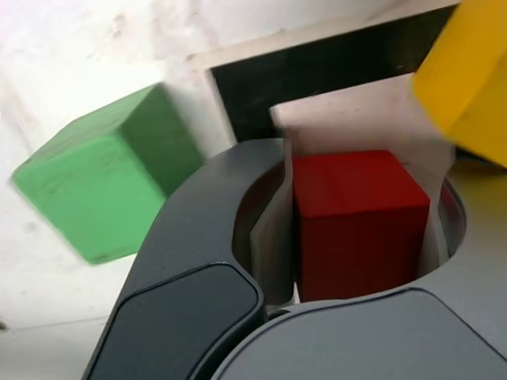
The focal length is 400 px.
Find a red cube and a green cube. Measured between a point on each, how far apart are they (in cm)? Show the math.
Red cube: pixel (362, 209), depth ≈ 11.3 cm
Green cube: pixel (101, 179), depth ≈ 11.7 cm
Offset in the image plane ≈ 7.5 cm
Depth offset = 11.7 − 11.3 = 0.4 cm
Distance = √(offset in the image plane² + depth offset²) = √(7.5² + 0.4²) = 7.5 cm
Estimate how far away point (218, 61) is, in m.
0.135
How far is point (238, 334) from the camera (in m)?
0.066
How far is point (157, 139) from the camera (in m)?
0.128
